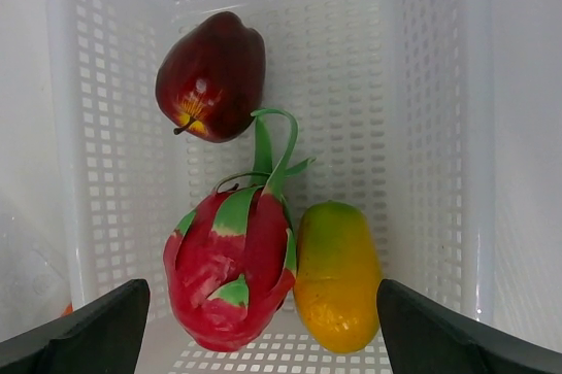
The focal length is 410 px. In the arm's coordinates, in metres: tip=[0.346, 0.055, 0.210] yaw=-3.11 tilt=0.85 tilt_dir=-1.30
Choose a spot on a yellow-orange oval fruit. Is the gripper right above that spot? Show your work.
Yellow-orange oval fruit: at (338, 278)
Going straight down, the gripper lands at: (314, 256)
Error right in the image: about 0.017 m
Error up in the image: about -0.015 m
Image right, in the arm's axes = (cos(yaw), sin(yaw)) = (cos(-3.11), sin(-3.11)) = (-1.000, -0.032)
Image up, in the arm's axes = (-sin(yaw), cos(yaw)) = (0.032, -1.000)
Move = error right * image right + error up * image up = 0.017 * (-1.000, -0.032) + (-0.015) * (0.032, -1.000) = (-0.017, 0.014) m
Goal = tip + move = (0.346, 0.055) + (-0.017, 0.014) = (0.329, 0.069) m
Distance to move = sqrt((-0.017)^2 + 0.014^2) = 0.022 m
Lined up (within 0.02 m)? 0.022 >= 0.02, so no
